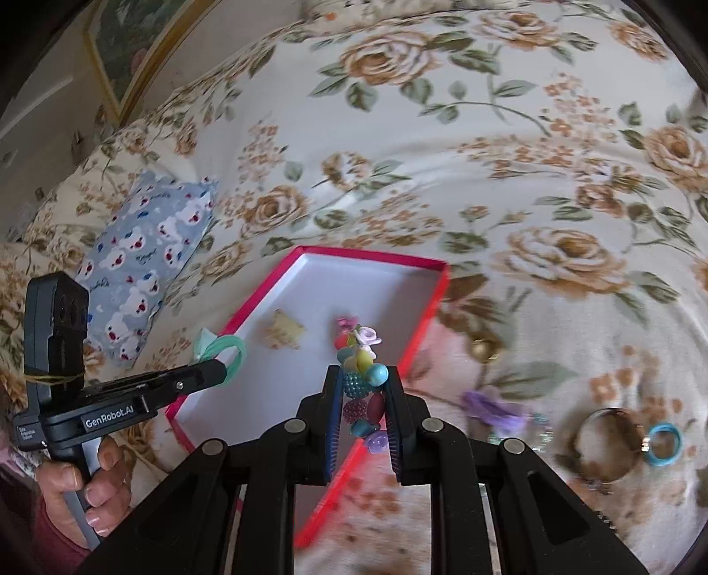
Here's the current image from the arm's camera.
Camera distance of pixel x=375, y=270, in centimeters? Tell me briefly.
About 32.0 centimeters.

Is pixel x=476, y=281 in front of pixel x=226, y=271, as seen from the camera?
yes

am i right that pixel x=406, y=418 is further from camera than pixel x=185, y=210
no

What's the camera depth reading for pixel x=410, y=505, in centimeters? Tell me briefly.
Estimated at 14.3 centimeters.

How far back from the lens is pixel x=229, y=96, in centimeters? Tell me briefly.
Somewhere near 45.4 centimeters.

